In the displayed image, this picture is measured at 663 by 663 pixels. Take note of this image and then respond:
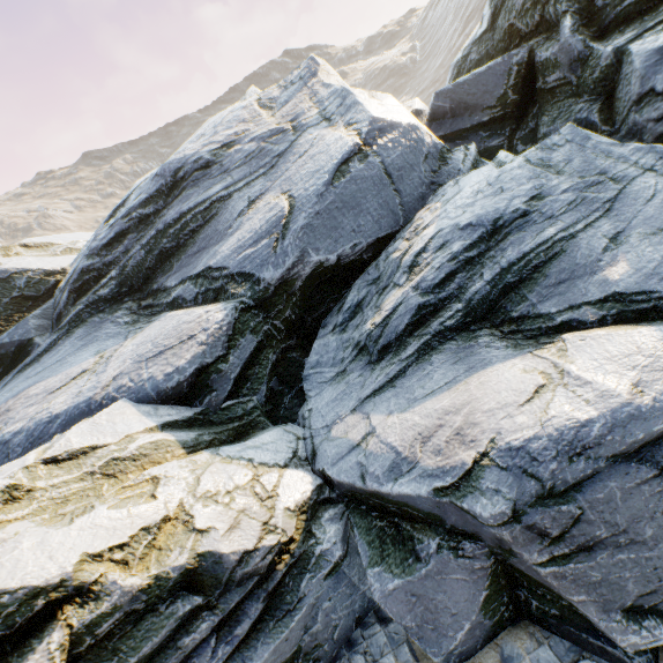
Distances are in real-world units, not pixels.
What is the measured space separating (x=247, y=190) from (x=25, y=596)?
8643 mm

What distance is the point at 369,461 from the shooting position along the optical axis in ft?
14.6

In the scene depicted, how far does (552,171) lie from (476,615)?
614cm

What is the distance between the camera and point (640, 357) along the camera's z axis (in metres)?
3.33

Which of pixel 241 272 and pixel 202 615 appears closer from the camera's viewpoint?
pixel 202 615

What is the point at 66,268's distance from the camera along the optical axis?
593 inches

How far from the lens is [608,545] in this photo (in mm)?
3124

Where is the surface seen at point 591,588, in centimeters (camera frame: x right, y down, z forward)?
(228, 225, 318)

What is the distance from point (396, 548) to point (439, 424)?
1439mm

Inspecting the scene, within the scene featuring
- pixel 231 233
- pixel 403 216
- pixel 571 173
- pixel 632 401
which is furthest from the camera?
pixel 231 233

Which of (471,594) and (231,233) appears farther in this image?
(231,233)

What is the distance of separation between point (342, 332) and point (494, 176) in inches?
151

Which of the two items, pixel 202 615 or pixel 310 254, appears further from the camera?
pixel 310 254

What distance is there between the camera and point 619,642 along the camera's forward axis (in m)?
3.18

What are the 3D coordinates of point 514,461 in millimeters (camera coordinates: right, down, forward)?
(1681, 1190, 3348)

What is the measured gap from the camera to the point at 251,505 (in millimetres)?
4661

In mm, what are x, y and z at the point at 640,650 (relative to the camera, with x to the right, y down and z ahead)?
(2843, 2936, 3320)

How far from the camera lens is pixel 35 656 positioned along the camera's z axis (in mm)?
3238

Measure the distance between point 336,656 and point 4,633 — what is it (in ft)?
11.3

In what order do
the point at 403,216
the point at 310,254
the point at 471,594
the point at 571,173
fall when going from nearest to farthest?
the point at 471,594, the point at 571,173, the point at 310,254, the point at 403,216

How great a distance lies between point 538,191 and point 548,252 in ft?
4.10

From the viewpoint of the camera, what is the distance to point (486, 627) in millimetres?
3788

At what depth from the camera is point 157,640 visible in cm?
378
